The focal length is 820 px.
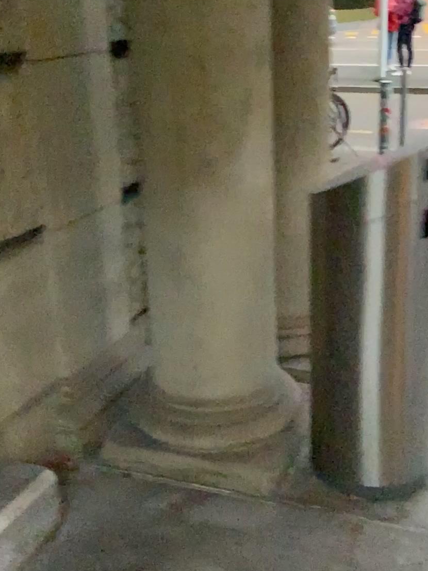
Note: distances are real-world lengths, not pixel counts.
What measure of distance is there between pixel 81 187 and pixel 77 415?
0.74 metres

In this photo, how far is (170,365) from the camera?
102 inches

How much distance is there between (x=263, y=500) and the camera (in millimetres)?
2454

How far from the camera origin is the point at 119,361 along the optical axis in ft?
9.40

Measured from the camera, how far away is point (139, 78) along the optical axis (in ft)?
7.68

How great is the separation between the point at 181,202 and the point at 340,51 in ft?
3.09

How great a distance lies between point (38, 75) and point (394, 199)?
1.07m

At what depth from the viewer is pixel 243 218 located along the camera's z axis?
2351mm

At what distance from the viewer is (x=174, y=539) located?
229 centimetres

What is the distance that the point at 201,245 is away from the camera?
2.38 metres

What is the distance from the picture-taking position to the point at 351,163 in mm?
3013

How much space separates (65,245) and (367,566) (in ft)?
4.26

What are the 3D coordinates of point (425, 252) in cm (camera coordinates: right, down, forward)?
(59, -9, 226)

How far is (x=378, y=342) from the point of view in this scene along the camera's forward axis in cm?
226

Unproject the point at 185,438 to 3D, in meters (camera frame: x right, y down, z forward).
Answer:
(-0.09, 0.47, 2.55)

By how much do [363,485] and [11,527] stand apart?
3.24ft

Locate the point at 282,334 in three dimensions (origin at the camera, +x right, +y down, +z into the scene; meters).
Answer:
(0.21, 0.15, 2.58)
